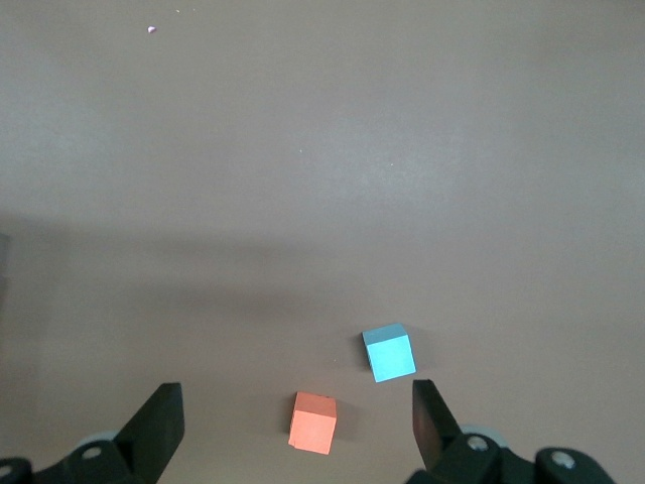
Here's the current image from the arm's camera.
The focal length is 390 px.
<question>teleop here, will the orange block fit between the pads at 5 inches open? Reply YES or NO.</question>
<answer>YES</answer>
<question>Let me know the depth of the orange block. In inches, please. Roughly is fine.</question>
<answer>Estimated at 22 inches.</answer>
